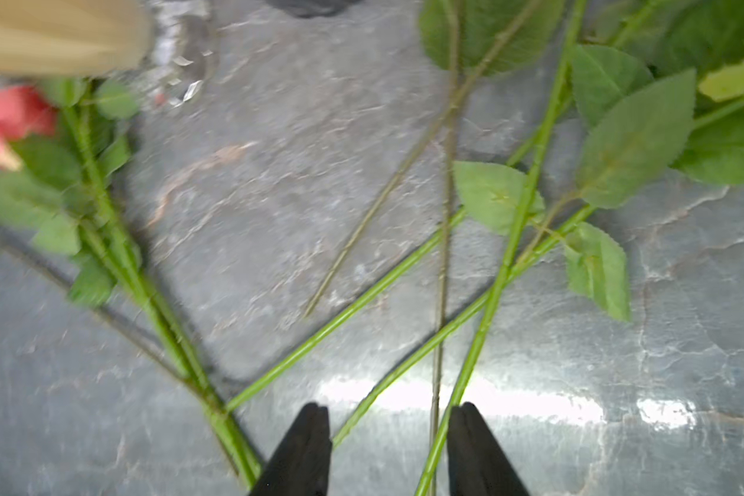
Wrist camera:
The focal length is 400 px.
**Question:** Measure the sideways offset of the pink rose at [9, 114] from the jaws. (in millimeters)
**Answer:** left by 279 millimeters

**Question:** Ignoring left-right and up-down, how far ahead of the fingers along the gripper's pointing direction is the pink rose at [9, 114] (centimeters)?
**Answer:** approximately 22.4 centimeters

